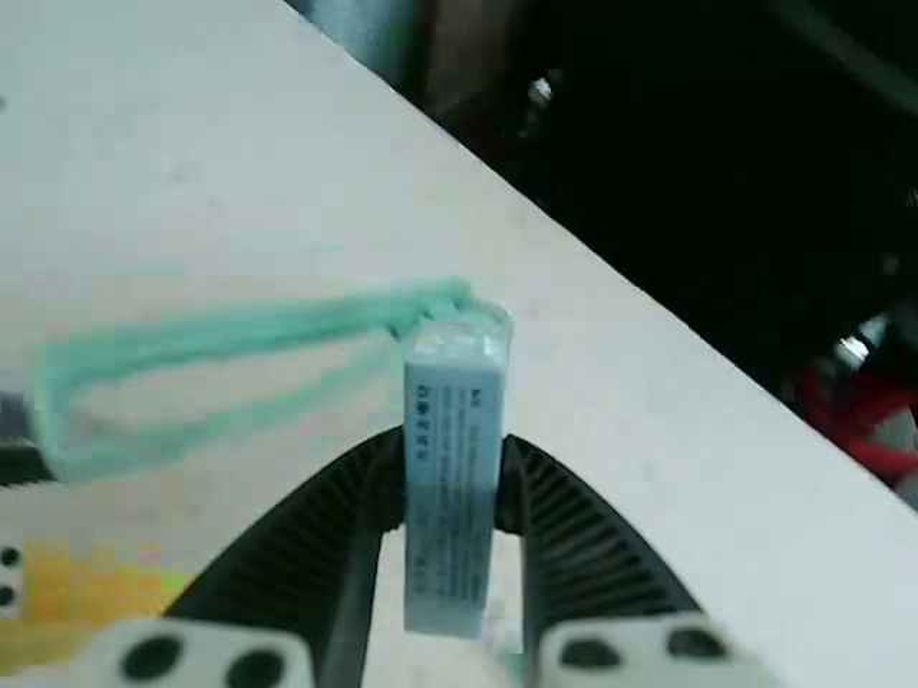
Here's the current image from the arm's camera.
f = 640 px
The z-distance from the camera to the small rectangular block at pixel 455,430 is 12.0 cm.
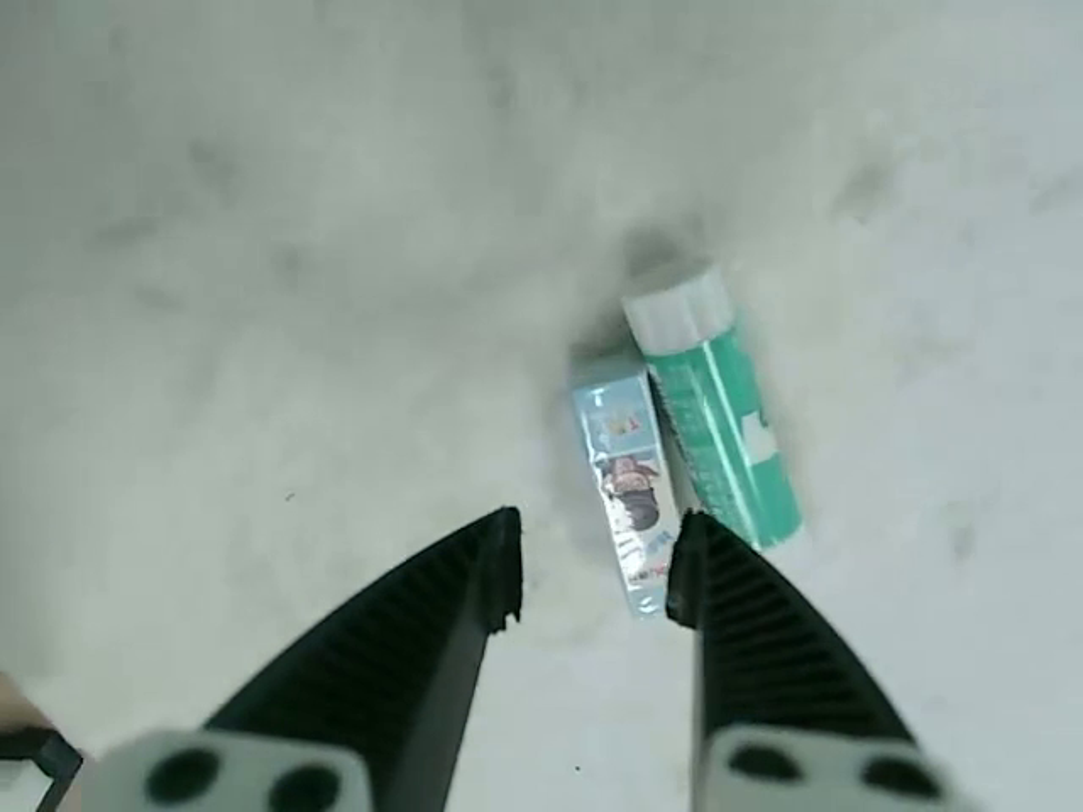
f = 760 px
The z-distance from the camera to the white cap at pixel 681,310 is 14.8 cm.
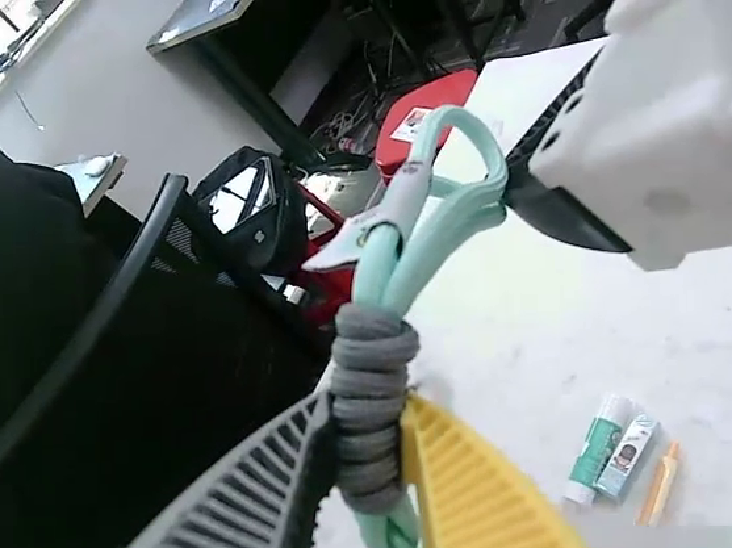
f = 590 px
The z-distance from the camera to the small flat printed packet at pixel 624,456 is 39.0 cm.
